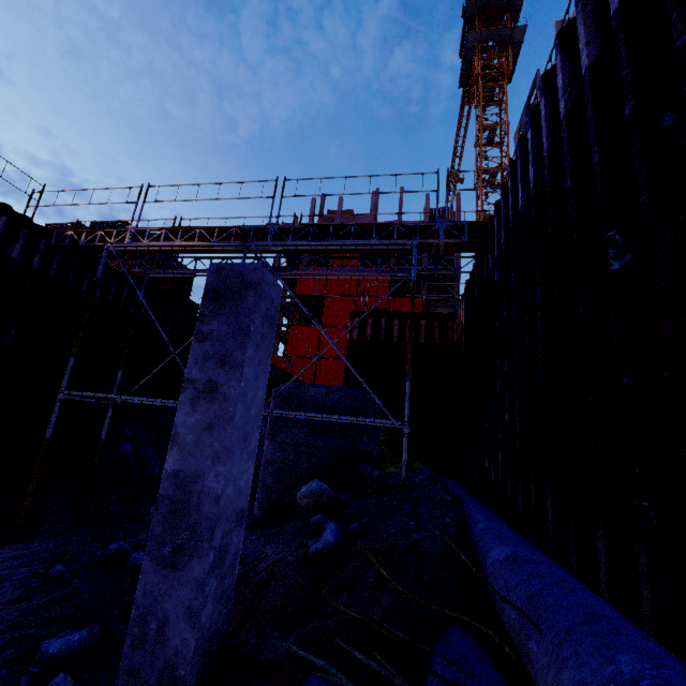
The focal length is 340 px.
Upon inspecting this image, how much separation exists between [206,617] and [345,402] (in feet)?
21.4

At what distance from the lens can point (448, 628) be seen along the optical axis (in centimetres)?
294

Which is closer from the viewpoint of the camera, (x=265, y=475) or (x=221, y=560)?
(x=221, y=560)

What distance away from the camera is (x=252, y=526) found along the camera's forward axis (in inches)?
313

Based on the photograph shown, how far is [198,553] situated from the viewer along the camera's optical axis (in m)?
2.86

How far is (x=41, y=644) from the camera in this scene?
4.06 metres

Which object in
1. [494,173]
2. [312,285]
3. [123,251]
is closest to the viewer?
[123,251]

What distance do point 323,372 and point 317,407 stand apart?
30966 mm

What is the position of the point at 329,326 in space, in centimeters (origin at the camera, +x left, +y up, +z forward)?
(162, 201, 4159)

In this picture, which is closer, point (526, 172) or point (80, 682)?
point (80, 682)

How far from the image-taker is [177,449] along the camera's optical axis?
3148mm

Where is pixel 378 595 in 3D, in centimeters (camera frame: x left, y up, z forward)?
(-36, -252, 343)

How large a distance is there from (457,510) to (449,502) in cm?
51

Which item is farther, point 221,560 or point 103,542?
point 103,542

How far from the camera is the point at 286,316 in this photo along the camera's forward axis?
5125 cm

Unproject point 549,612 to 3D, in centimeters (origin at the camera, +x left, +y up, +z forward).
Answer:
(-124, -162, 207)

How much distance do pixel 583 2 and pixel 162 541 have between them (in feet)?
21.3

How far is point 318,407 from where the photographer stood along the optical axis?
906 centimetres

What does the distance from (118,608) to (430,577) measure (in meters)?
4.67

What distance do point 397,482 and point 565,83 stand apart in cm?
712

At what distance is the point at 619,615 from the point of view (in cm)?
193

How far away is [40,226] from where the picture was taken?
9.56 meters

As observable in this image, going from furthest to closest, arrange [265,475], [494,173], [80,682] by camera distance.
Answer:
[494,173] > [265,475] > [80,682]
